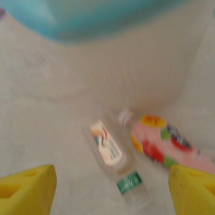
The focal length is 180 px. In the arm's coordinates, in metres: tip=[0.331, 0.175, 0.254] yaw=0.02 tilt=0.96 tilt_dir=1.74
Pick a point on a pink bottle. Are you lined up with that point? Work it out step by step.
Pink bottle: pixel (170, 145)
Where the gripper would land, going straight down: (140, 190)
Error right in the picture ≈ 0.050 m
Error up in the picture ≈ 0.058 m
Picture right, in the arm's axes = (cos(yaw), sin(yaw)) = (cos(0.02), sin(0.02)) = (1.000, 0.020)
Picture up, in the arm's axes = (-sin(yaw), cos(yaw)) = (-0.020, 1.000)
Move = error right * picture right + error up * picture up = 0.050 * (1.000, 0.020) + 0.058 * (-0.020, 1.000) = (0.049, 0.059) m
Target = tip + move = (0.331, 0.175) + (0.049, 0.059) = (0.380, 0.234) m
Length of the move = sqrt(0.049^2 + 0.059^2) = 0.077 m
Lined up (within 0.02 m)? 0.077 >= 0.02, so no
